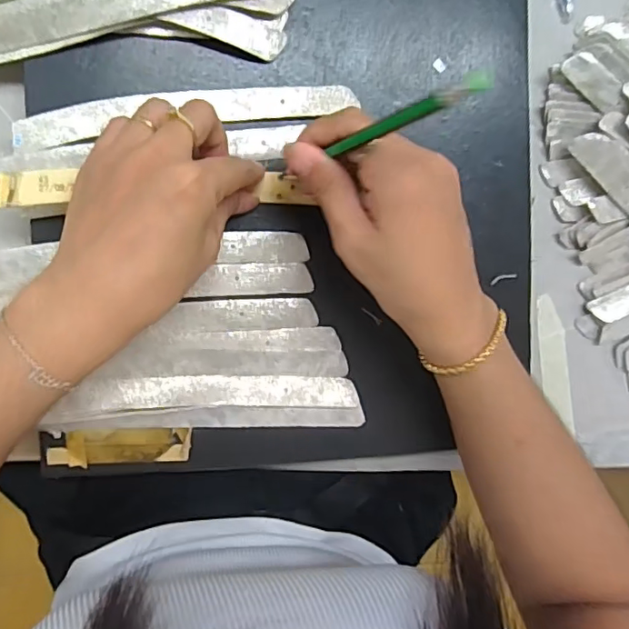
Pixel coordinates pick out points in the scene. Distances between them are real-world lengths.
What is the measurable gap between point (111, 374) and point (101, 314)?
0.093 meters

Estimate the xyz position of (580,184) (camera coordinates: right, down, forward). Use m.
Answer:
(0.176, -0.088, 0.376)

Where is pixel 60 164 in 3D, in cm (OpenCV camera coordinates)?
(-14.1, -8.4, 28.5)

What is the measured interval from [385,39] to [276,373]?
0.692 feet

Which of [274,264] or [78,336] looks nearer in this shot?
[78,336]

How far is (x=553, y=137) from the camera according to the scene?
368 millimetres

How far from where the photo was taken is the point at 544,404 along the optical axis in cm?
30.9

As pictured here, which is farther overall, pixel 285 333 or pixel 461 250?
pixel 285 333

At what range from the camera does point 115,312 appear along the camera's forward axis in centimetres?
23.2

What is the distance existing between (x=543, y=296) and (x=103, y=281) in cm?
29.7

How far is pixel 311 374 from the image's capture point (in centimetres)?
34.0

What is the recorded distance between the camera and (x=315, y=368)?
34.0 cm

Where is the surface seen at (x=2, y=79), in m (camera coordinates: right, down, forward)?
(-0.185, -0.139, 0.297)

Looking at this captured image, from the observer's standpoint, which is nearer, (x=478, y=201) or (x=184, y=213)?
(x=184, y=213)

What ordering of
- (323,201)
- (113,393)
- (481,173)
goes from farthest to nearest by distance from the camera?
(481,173) > (113,393) > (323,201)

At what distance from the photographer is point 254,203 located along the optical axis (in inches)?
12.34

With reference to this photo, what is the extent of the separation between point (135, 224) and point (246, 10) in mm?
150

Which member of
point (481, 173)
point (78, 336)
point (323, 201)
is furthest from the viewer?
point (481, 173)

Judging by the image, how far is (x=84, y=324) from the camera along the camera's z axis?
0.754ft

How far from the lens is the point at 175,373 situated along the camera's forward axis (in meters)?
0.322

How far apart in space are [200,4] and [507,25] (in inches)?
7.42

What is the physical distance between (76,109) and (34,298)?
121 mm

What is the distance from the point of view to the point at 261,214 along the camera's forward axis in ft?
1.054
